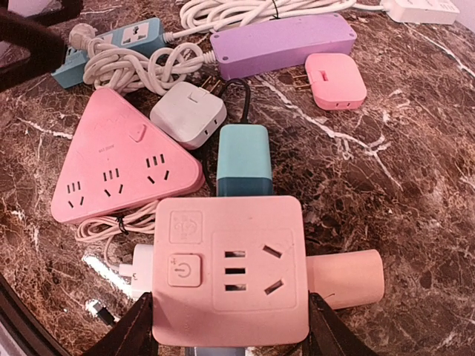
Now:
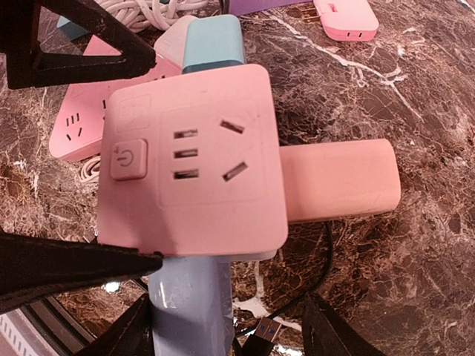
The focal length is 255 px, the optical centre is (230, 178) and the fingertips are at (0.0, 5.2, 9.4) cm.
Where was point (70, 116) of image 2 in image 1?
[71, 183]
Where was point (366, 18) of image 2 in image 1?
[354, 89]
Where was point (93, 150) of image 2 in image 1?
[94, 217]
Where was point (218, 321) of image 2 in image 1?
out of view
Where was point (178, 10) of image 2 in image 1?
[173, 73]
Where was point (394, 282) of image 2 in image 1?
[368, 334]
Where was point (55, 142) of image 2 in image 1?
[57, 206]
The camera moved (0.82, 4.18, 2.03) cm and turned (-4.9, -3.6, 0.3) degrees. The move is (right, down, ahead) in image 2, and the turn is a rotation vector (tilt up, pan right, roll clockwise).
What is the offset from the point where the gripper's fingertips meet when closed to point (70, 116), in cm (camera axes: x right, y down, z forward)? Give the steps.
Same point in image 1: (71, 183)
Lens distortion: too large to triangulate
Depth ~ 18.8 cm
Right of the camera ~ -14.0 cm
Down from the camera ~ -5.5 cm
Offset = (right, down, depth) - fingertips = (-14.0, -5.5, 18.8) - (0.0, 5.2, 9.4) = (-14.0, -10.7, 9.4) cm
Between the fingers? no
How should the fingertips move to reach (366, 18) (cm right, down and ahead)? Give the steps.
Same point in image 1: (354, 89)
Lens distortion: too large to triangulate
Depth ~ 18.5 cm
Right of the camera ~ 12.9 cm
Down from the camera ~ -15.1 cm
Offset = (right, down, depth) - fingertips = (12.9, -15.1, 18.5) - (0.0, 5.2, 9.4) = (12.9, -20.3, 9.1) cm
Between the fingers? no
